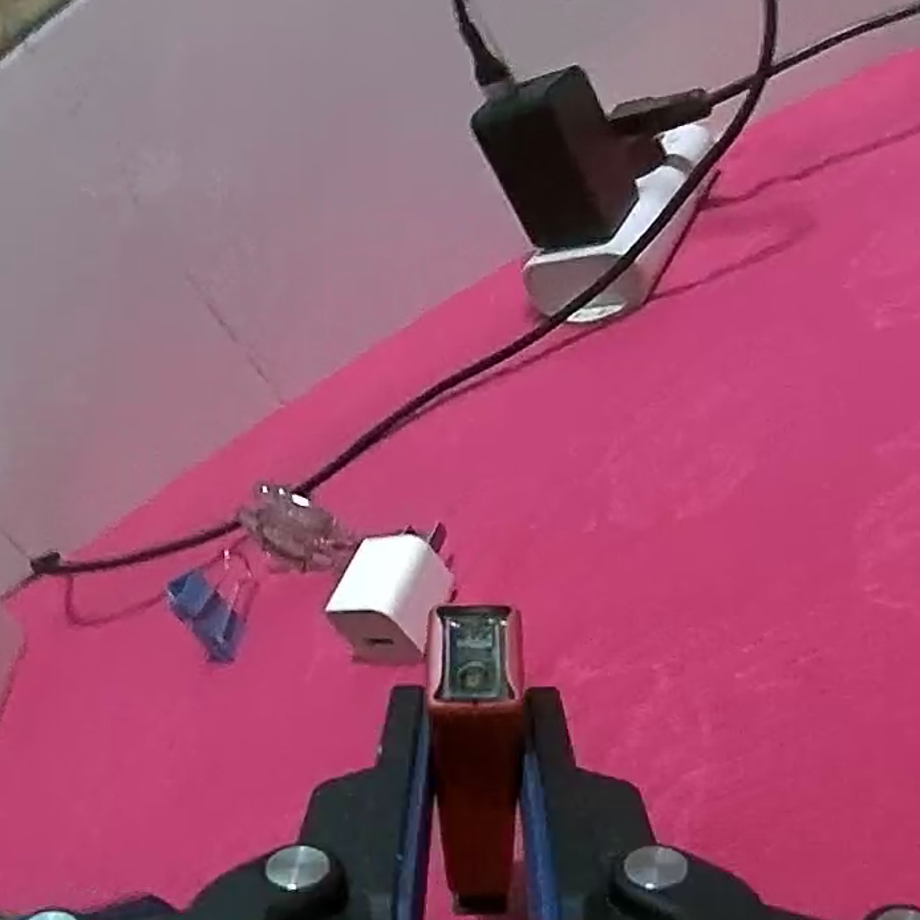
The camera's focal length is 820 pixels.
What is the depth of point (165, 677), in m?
0.30
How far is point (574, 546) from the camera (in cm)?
24.2
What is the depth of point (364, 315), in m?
0.43
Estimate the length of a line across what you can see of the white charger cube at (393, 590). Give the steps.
Real span: about 4.3 cm
Opposite edges: (361, 660), (419, 535)
Apparent span = sqrt((419 - 361)^2 + (660 - 535)^2) = 138 px
